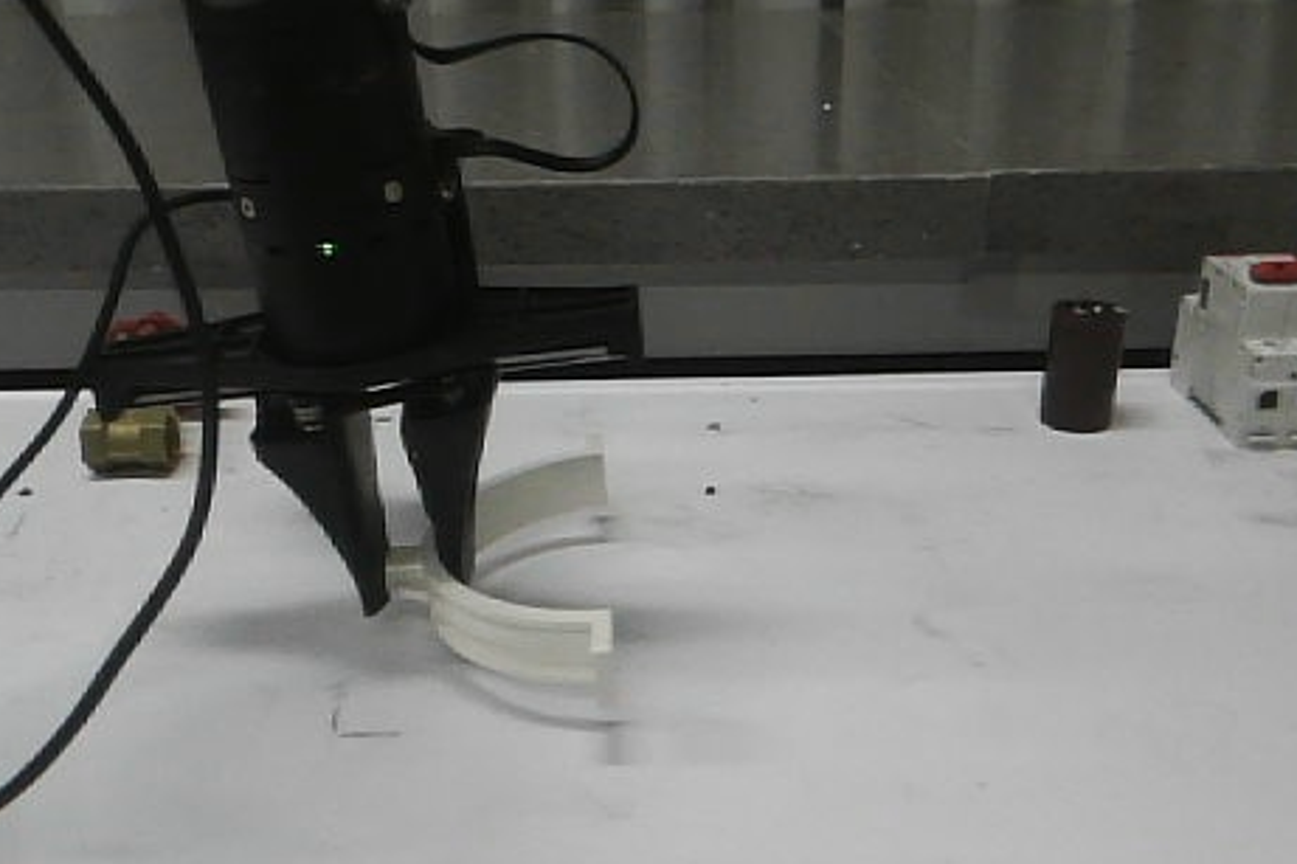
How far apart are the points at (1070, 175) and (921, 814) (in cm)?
36.1
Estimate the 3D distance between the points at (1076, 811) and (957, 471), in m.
0.213
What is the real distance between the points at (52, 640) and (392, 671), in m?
0.117
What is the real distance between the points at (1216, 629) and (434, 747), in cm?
25.5
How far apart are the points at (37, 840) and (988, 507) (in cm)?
34.7
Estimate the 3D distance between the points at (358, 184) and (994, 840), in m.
0.238
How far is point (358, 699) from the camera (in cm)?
41.9
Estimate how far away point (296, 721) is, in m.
0.410
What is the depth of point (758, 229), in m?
0.623
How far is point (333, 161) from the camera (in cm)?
35.9
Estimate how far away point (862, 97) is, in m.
1.230
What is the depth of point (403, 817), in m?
0.368
